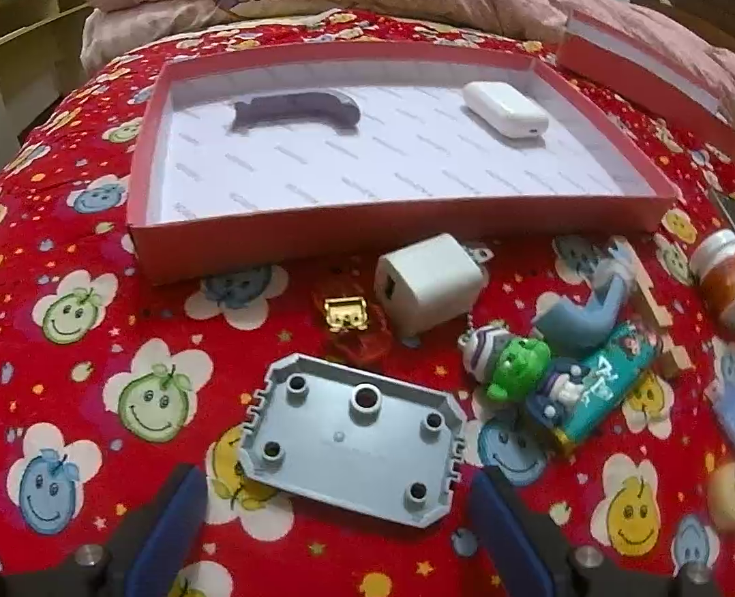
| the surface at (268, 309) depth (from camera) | 15.2 cm |
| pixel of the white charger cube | (429, 289) |
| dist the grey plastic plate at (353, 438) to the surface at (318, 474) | 1.6 cm |
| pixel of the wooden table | not visible |
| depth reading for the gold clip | 13.8 cm |
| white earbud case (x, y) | (504, 108) |
